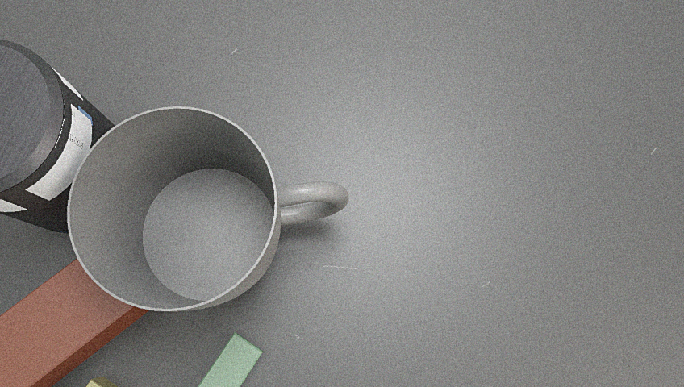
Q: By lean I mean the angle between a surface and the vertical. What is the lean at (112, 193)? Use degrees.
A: Approx. 4°.
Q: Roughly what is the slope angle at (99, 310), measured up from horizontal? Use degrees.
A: Approx. 0°.
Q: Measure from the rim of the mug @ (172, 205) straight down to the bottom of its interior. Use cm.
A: Approx. 8.6 cm.
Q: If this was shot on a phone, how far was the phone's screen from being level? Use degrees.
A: Approx. 12°.
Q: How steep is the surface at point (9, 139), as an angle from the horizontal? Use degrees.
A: Approx. 0°.
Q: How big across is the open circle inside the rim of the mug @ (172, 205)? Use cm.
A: Approx. 9.3 cm.
